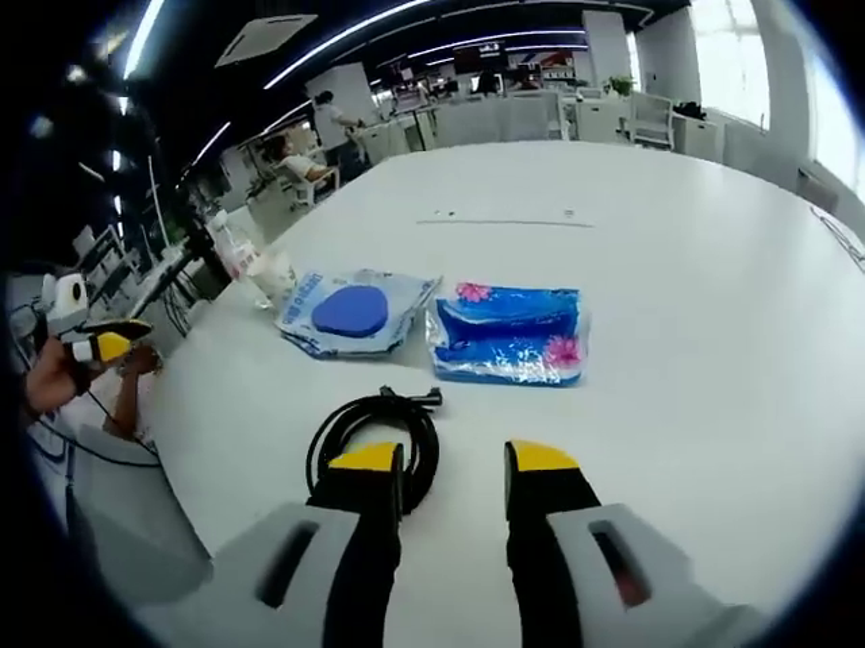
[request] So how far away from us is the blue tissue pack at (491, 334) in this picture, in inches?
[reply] Depth: 9.5 inches.
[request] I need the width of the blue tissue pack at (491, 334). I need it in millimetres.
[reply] I'd put it at 139 millimetres.
